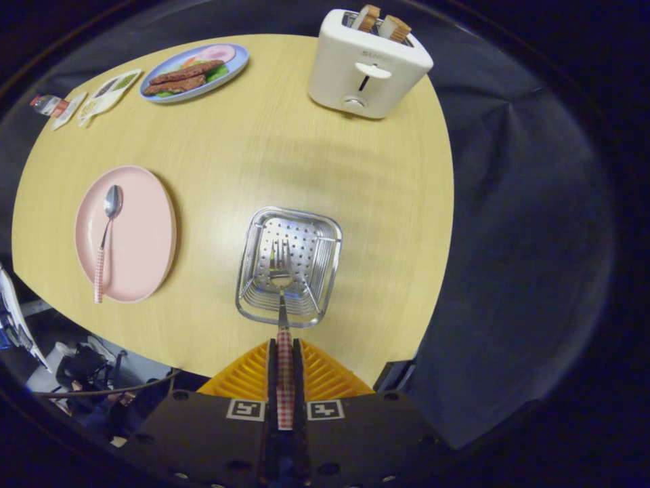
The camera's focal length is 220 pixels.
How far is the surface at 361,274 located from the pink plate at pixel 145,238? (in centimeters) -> 30.7 centimeters
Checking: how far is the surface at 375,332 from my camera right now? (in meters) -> 0.303 meters
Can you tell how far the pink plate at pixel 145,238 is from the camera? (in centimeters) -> 22.2 centimeters
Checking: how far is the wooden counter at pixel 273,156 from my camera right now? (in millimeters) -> 264 millimeters
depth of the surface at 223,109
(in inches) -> 9.5 inches
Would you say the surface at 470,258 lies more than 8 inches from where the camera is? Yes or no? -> yes
